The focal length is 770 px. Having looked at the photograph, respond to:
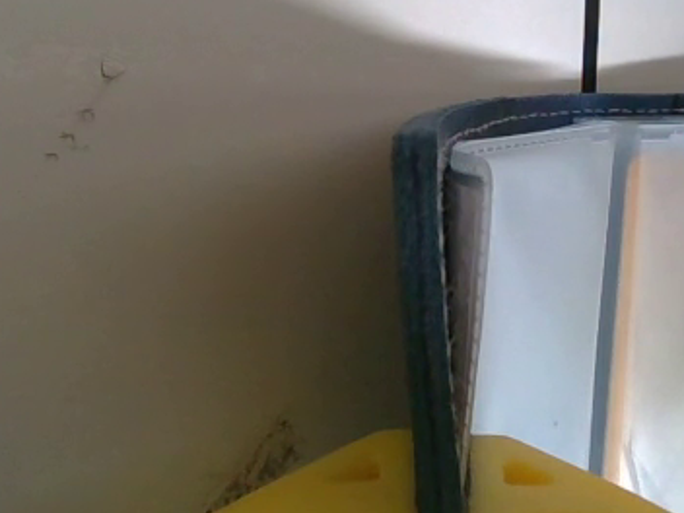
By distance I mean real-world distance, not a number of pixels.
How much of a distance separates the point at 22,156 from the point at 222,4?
0.03 metres

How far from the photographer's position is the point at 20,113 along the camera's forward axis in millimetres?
78

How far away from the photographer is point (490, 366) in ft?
0.33

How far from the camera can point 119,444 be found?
0.09m

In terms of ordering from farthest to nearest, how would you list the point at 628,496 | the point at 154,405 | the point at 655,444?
the point at 655,444 → the point at 154,405 → the point at 628,496

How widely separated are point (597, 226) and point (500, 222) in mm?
21

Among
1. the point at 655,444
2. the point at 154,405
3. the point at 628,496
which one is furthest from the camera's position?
the point at 655,444

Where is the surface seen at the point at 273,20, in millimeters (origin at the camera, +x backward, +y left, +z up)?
(-90, 8, 28)

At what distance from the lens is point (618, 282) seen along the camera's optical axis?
113mm

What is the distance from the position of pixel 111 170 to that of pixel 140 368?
23mm

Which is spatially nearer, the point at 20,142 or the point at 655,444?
the point at 20,142

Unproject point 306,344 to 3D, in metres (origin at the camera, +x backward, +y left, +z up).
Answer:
(-0.104, 0.004, -0.011)

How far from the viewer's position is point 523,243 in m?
0.10

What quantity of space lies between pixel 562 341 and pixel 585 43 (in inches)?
1.99

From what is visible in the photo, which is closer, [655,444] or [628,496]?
[628,496]

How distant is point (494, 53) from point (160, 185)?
0.05 meters

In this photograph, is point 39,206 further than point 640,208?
No

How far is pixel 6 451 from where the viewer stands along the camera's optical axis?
0.279 feet

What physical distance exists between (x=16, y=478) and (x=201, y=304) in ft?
0.08

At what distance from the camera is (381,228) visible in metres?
0.11

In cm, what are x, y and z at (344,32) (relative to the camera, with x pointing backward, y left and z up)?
(-9.6, 0.0, 2.8)

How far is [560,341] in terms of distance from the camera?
0.354ft

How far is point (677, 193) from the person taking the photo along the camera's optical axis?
0.383ft
